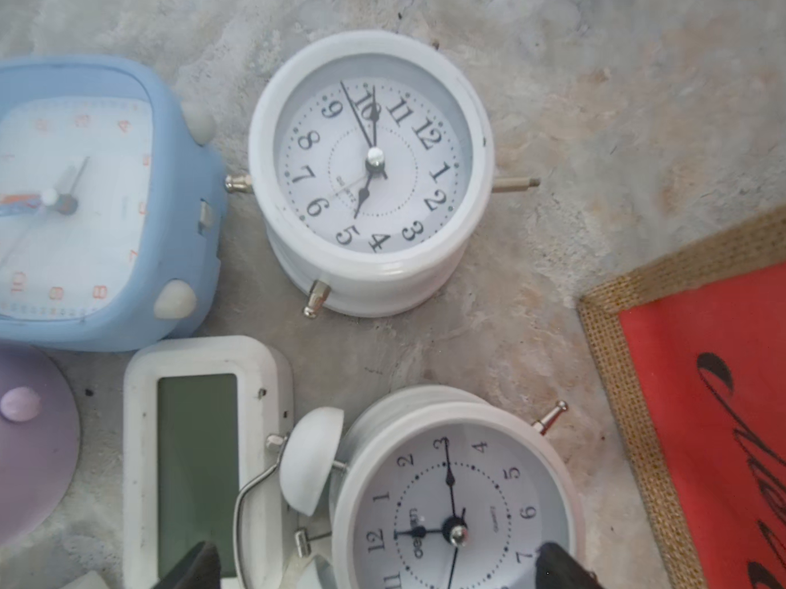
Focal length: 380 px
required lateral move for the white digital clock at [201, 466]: Left.
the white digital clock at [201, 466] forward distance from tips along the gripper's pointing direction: 37 mm.
